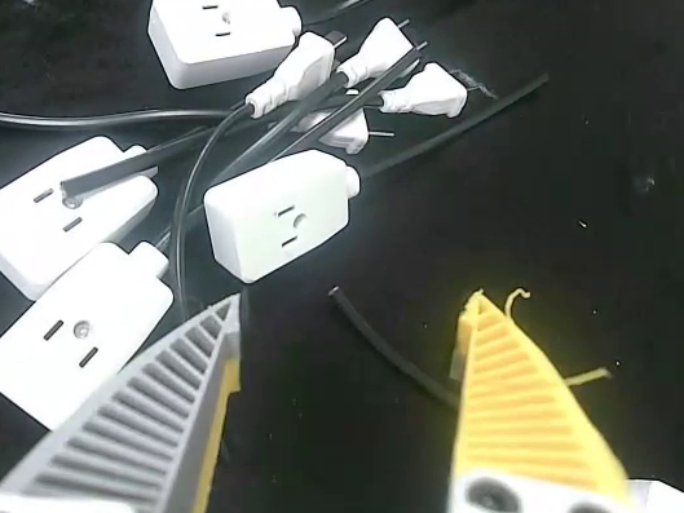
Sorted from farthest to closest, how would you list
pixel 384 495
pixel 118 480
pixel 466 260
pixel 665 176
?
pixel 665 176
pixel 466 260
pixel 384 495
pixel 118 480

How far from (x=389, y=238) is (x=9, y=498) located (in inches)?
7.02

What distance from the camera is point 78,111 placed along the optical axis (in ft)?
0.662

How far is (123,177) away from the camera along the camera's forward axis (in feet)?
0.610

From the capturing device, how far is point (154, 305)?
0.572 feet

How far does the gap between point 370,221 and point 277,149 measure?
0.160ft

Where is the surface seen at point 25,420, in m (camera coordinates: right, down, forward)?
(-0.091, 0.047, 0.167)

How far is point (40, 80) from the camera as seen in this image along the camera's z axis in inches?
7.90

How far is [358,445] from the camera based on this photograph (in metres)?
0.204

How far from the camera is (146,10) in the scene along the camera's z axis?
225 millimetres

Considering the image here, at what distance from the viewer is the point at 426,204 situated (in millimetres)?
247

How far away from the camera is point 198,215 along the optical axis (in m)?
0.192

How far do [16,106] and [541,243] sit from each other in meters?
0.215

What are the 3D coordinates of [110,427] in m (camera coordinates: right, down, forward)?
(-0.034, 0.025, 0.087)

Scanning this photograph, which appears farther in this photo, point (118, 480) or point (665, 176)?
point (665, 176)

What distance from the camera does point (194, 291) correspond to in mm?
198

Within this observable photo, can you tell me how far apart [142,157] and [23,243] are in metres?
0.045

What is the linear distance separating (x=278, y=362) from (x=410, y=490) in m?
0.062

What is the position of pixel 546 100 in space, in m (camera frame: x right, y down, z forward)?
(0.101, -0.078, 0.296)

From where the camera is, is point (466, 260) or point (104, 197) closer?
point (104, 197)

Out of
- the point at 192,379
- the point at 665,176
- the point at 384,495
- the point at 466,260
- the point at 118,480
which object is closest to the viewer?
the point at 118,480

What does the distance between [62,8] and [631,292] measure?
0.266m
